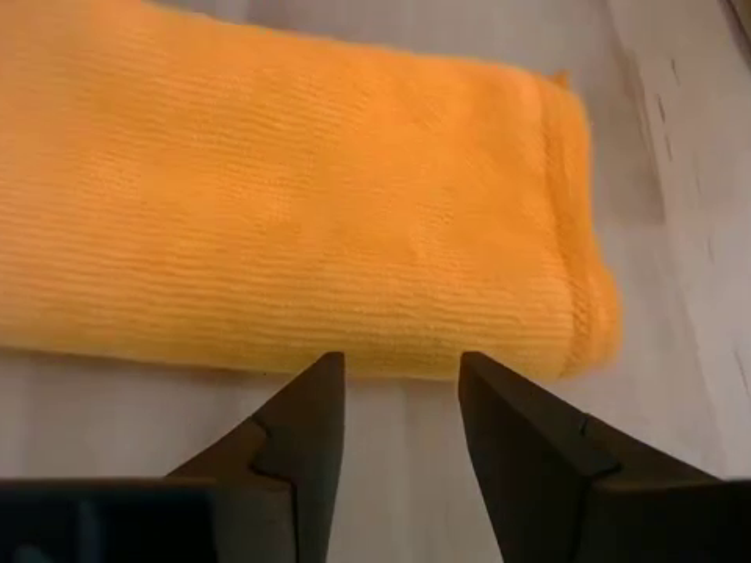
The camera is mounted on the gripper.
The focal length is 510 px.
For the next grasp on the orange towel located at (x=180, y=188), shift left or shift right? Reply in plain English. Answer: In this image, the orange towel located at (x=180, y=188) sits on the gripper's left.
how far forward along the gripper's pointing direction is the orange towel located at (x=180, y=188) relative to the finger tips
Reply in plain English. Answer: The orange towel located at (x=180, y=188) lies ahead of the gripper tips, along the gripper axis, by 2.1 cm.
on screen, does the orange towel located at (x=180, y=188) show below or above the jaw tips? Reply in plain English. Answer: In the picture, the orange towel located at (x=180, y=188) is above the jaw tips.
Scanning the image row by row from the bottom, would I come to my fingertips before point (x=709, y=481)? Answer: No.
